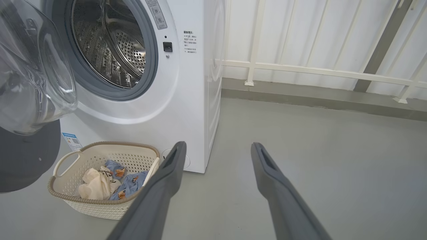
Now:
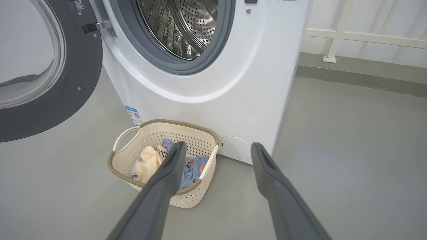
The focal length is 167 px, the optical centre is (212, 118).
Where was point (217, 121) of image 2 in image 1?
[156, 137]
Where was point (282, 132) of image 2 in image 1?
[215, 142]
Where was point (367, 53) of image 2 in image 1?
[275, 77]
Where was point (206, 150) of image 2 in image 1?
[149, 164]
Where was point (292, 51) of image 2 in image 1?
[199, 82]
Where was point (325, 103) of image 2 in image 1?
[248, 117]
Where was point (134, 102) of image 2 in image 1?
[73, 129]
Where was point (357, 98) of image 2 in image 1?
[270, 111]
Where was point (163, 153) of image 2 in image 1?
[107, 173]
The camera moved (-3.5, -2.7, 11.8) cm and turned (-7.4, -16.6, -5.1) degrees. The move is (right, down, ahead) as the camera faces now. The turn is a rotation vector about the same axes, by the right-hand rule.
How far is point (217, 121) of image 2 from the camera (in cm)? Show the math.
Match in image 1: (156, 137)
Lens distortion: small
Corrected for the turn = (156, 137) rotated by (7.4, 16.6, 5.1) degrees = (206, 112)
Parallax in x = 206 − 217 = -11 px
Pixels from centre = 206 − 212 = -6 px
Depth = (focal length × move right − pixels from centre × move ahead) ÷ parallax = (167 × (-3.5) − (-6) × 11.8) ÷ (-11) = (-584.5 − (-70.8)) ÷ (-11) = -513.7 ÷ (-11) = 46.7 cm
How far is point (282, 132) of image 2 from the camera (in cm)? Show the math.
Match in image 1: (215, 142)
Lens distortion: small
Corrected for the turn = (215, 142) rotated by (7.4, 16.6, 5.1) degrees = (263, 123)
Parallax in x = 263 − 282 = -19 px
Pixels from centre = 263 − 212 = 51 px
Depth = (focal length × move right − pixels from centre × move ahead) ÷ parallax = (167 × (-3.5) − 51 × 11.8) ÷ (-19) = (-584.5 − 601.8) ÷ (-19) = -1186.3 ÷ (-19) = 62.4 cm
